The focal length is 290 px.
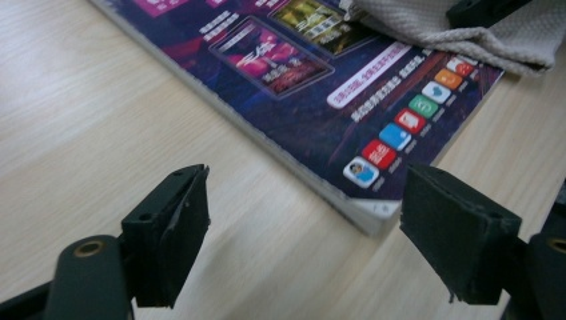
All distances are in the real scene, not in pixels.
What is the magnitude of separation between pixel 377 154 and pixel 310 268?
6.0 centimetres

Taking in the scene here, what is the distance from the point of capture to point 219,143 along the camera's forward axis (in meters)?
0.144

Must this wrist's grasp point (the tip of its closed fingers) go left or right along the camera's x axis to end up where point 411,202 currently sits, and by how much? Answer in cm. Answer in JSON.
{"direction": "right", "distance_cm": 3.0}

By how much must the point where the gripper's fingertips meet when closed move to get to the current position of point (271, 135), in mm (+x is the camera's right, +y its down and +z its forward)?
(-15, -19, 25)

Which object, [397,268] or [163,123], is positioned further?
[163,123]

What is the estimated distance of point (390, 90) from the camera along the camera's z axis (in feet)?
0.518

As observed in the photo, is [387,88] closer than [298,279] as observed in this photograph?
No

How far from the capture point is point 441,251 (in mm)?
76

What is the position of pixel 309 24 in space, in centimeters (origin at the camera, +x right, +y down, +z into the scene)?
(1.7, -8.7, 18.6)

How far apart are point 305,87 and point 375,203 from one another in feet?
0.238

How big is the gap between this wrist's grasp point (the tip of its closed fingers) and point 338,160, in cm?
2.5

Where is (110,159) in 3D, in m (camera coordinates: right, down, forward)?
(-0.082, 0.000, 0.137)

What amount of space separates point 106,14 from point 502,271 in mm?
246

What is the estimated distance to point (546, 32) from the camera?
0.171m

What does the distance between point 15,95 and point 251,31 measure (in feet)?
0.441

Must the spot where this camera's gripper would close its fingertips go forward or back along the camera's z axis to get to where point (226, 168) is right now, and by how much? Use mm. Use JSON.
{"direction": "forward", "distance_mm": 24}

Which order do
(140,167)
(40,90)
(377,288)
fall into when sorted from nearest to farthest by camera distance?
(377,288) < (140,167) < (40,90)

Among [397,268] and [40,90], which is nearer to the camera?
[397,268]

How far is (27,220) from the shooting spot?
0.395 ft

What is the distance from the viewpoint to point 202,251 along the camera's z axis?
11.7 cm

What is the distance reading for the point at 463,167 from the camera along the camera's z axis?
0.469 feet

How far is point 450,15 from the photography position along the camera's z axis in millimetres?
172

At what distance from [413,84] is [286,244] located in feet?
0.369

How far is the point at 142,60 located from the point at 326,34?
0.114 metres

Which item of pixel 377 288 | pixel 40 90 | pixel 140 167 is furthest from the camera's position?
pixel 40 90

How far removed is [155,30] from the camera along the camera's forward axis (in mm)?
175

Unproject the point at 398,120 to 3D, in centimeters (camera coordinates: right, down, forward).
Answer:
(5.8, -2.0, 14.6)
